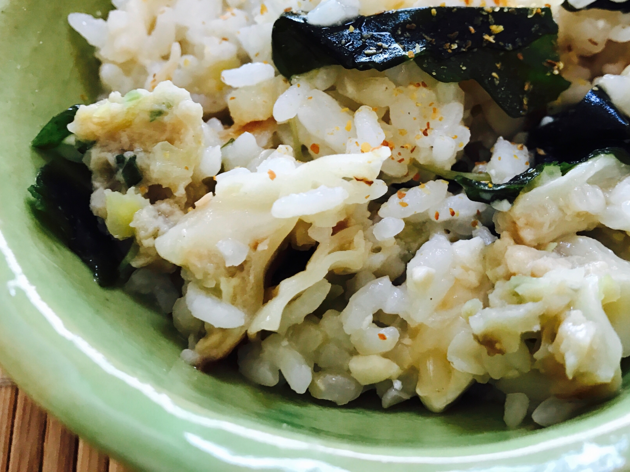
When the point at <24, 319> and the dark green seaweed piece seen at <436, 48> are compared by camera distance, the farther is the dark green seaweed piece seen at <436, 48>.
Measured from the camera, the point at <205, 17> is 12.9 centimeters away.
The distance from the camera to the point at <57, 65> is 12.0 centimeters.
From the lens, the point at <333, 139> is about 11.2 centimeters away.
